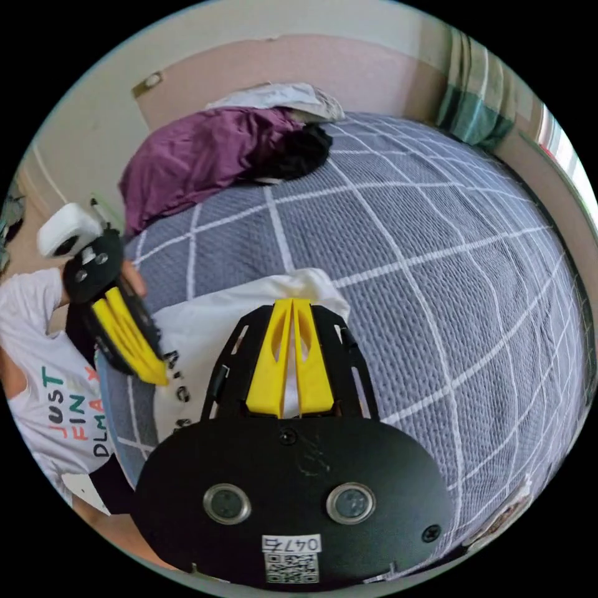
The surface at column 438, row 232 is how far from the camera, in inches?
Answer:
It's roughly 9.2in from the lens.
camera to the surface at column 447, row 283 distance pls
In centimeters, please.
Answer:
Its depth is about 20.3cm.
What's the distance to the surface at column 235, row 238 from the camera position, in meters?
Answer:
Maybe 0.261m.
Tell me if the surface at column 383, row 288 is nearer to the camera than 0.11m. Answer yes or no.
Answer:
No.
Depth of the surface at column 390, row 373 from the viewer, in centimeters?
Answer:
Roughly 17.5cm.
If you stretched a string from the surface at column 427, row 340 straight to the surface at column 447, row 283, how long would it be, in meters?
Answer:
0.098m
